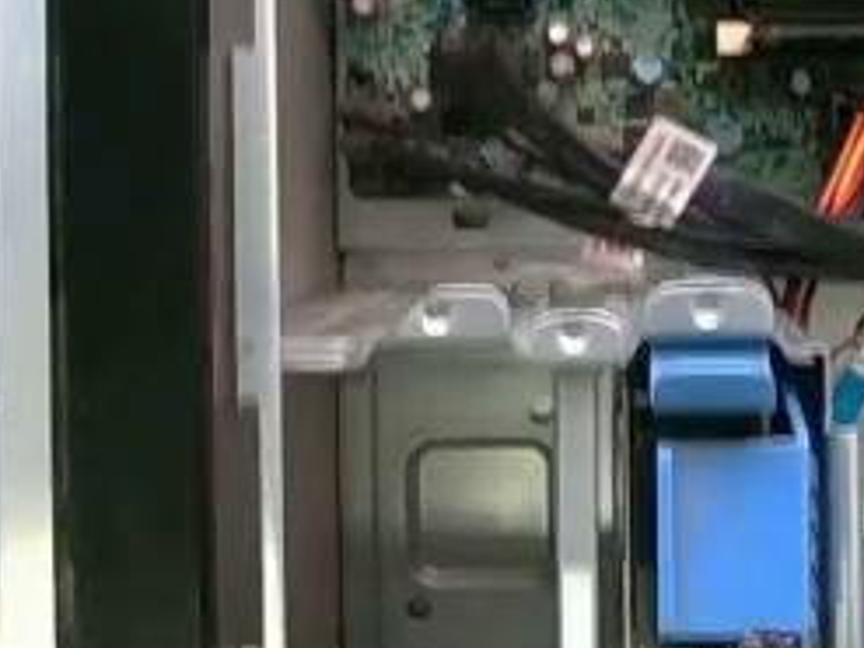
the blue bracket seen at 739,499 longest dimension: 41 millimetres
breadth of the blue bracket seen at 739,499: 22 millimetres
